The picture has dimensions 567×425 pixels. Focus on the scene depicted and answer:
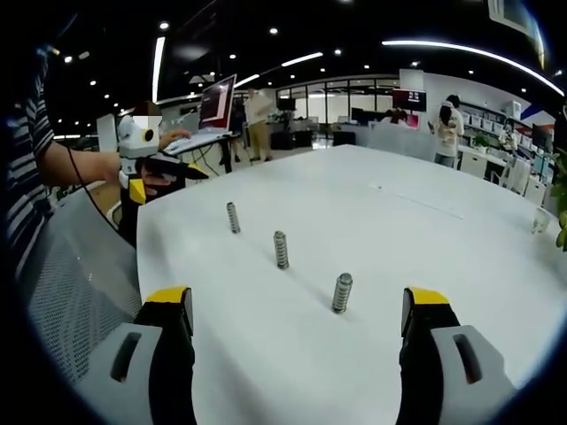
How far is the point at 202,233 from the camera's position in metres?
0.337

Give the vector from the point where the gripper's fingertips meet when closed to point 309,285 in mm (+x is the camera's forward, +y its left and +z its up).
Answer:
(95, -19, -33)

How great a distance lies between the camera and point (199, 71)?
148.96 inches

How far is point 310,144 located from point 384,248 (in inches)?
209.83

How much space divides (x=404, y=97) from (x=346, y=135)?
6.700 feet

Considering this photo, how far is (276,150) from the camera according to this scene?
16.707 ft

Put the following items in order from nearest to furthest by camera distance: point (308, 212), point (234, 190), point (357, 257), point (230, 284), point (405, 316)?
point (405, 316) → point (230, 284) → point (357, 257) → point (308, 212) → point (234, 190)

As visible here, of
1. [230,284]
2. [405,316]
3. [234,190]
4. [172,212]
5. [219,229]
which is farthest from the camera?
[234,190]

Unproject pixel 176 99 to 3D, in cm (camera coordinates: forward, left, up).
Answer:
(431.0, 358.1, 343.6)

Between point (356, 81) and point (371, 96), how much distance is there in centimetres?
68.2

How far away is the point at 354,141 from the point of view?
14.273 feet

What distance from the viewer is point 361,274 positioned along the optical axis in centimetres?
22.9

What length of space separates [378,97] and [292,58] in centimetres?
281.5

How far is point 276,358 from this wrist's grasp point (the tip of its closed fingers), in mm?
83

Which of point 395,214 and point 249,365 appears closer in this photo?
point 249,365

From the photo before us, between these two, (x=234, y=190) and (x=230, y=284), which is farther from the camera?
(x=234, y=190)

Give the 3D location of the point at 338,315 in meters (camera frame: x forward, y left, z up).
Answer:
(0.178, -0.052, -0.116)

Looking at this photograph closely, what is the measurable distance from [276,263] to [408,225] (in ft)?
0.862

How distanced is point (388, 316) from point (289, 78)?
696.1cm

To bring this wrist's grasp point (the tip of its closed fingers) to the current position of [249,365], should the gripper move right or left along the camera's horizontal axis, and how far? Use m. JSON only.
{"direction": "left", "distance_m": 0.044}

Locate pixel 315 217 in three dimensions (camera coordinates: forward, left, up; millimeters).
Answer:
(370, -48, -15)

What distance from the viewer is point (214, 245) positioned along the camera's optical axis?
11.90 inches

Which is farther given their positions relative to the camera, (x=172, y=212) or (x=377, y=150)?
(x=377, y=150)

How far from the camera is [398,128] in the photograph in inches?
37.70

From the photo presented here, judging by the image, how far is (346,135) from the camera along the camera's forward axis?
444.0 cm

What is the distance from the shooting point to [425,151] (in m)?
0.856

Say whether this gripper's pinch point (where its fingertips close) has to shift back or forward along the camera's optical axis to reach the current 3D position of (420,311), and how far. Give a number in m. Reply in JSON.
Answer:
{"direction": "back", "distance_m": 0.074}
